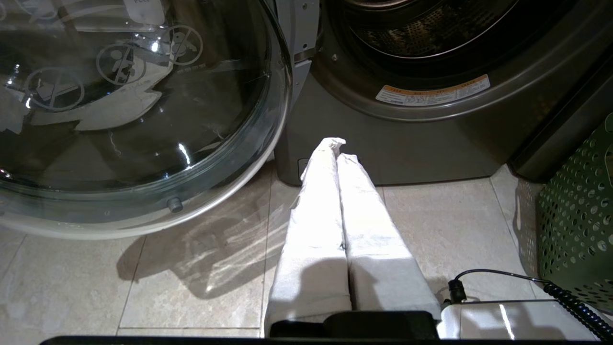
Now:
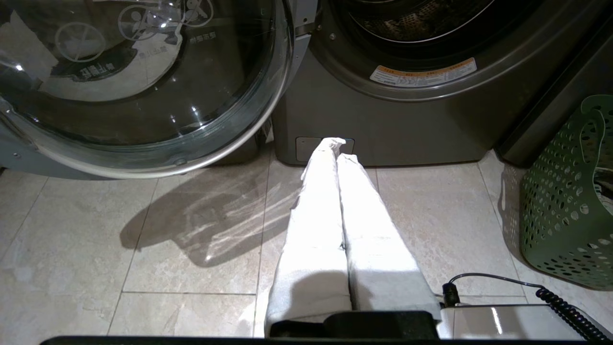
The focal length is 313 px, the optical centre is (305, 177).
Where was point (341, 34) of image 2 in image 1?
[344, 55]
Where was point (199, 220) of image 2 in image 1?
[199, 247]
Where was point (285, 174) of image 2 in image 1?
[288, 195]
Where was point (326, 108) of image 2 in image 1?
[329, 130]
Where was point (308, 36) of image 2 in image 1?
[309, 62]
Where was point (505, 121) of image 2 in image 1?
[520, 137]
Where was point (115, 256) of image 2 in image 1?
[112, 288]
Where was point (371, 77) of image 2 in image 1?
[377, 97]
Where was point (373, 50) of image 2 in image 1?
[379, 69]
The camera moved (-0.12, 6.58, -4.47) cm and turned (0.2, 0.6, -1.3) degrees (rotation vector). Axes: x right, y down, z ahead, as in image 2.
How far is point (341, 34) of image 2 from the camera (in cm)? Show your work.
Same point in image 1: (344, 55)
Lens distortion: small
Without the rotation = (344, 55) rotated by (-0.2, -0.6, 1.3) degrees = (343, 57)
Shift in y = 57 - 34 = 23 px
Pixels from centre = 57 - 177 = -120 px
Depth = (focal length · move down - pixels from centre · move ahead) / shift = (313 · 6.58 - (-120) · (-4.47)) / 23 = (2059.54 - 536.4) / 23 = 1523.14 / 23 = 66.2 cm
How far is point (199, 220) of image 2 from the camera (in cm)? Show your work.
Same point in image 1: (199, 247)
Lens distortion: small
Without the rotation = (199, 247) rotated by (-0.2, -0.6, 1.3) degrees = (194, 246)
Shift in y = 246 - 220 = 26 px
Pixels from centre = 246 - 177 = 69 px
Depth = (focal length · move down - pixels from centre · move ahead) / shift = (313 · 6.58 - 69 · (-4.47)) / 26 = (2059.54 - (-308.43)) / 26 = 2367.97 / 26 = 91.1 cm
